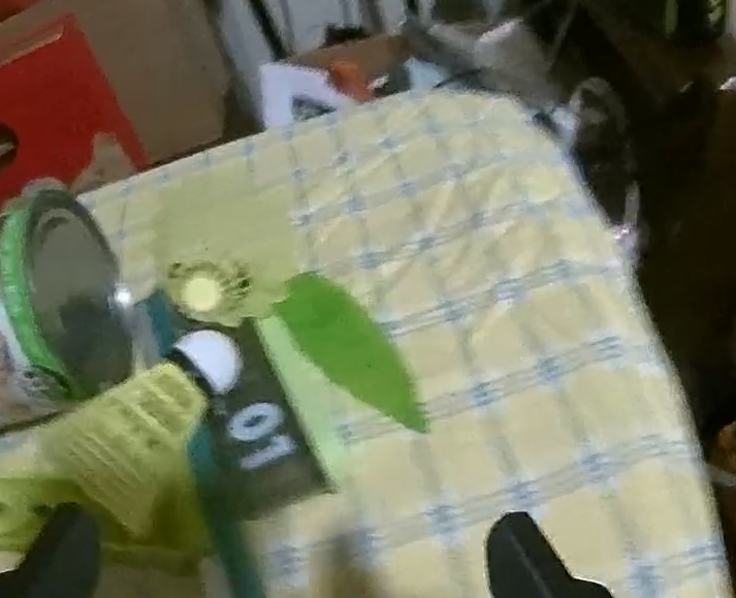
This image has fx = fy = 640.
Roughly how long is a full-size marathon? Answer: About 42 kilometres
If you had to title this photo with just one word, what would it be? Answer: Clutter
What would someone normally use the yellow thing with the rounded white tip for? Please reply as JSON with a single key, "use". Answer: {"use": "hitting back and forth with rackets in badminton"}
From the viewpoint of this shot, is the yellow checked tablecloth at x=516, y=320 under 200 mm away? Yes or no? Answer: no
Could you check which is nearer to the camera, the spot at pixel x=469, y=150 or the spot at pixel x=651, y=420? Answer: spot at pixel x=651, y=420
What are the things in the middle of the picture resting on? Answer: A table with a checked cloth
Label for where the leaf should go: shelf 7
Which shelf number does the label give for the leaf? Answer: Shelf 7
